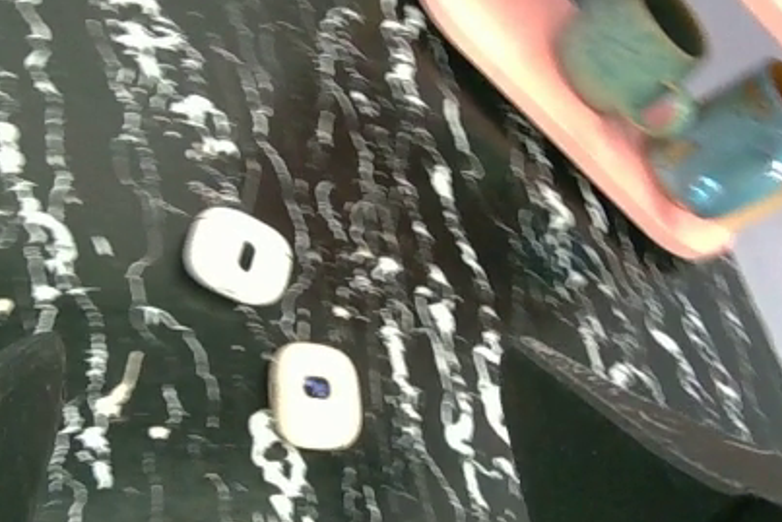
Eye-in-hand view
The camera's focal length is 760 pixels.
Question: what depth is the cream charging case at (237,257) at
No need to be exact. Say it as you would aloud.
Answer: Thirty-eight centimetres

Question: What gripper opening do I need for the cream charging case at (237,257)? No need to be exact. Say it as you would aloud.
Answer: Six centimetres

